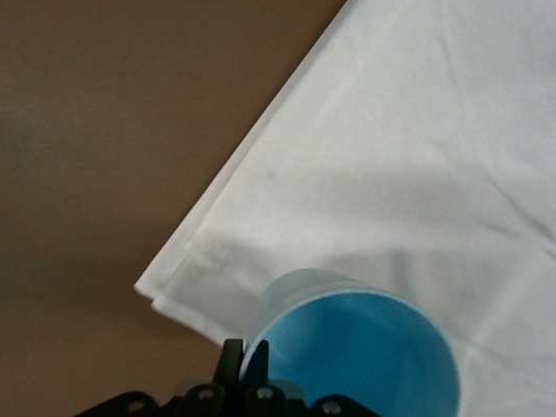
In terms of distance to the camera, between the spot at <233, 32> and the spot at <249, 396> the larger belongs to the spot at <233, 32>.
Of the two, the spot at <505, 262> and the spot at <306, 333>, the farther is the spot at <505, 262>.
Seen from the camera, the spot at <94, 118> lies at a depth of 24.2cm.
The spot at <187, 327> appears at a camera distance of 26.0cm.
